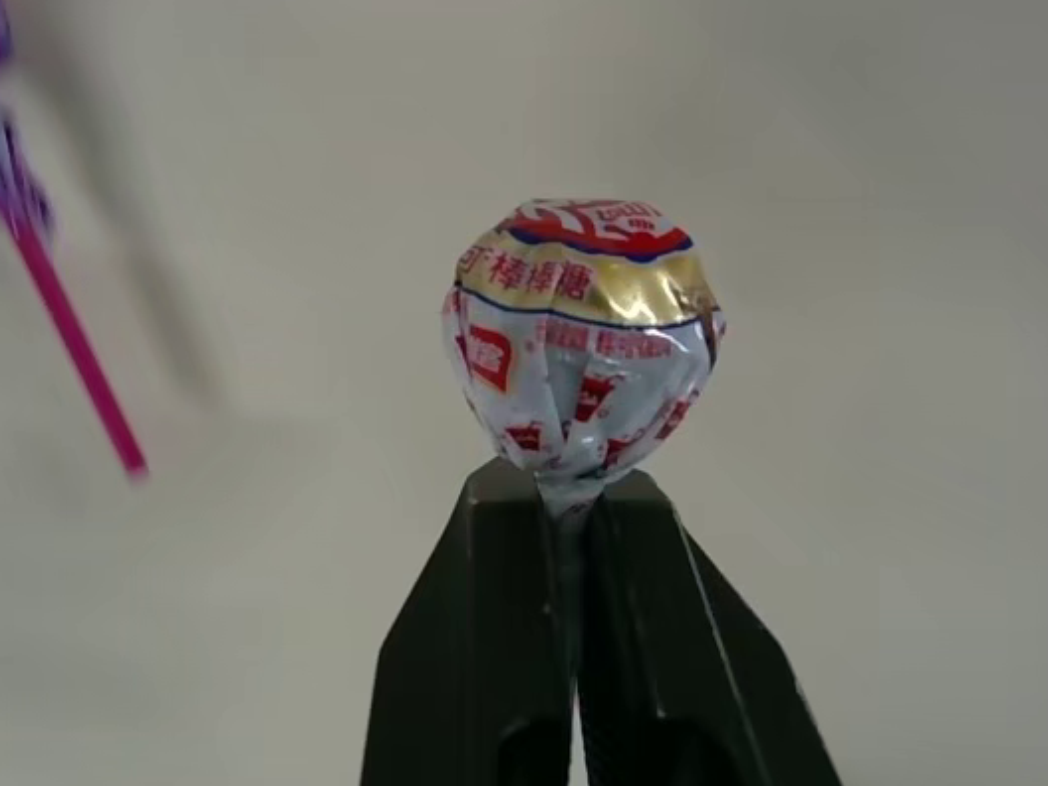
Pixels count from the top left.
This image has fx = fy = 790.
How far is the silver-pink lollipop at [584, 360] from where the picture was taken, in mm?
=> Close to 74 mm.
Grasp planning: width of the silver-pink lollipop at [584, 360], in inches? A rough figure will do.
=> Somewhere near 1 in.
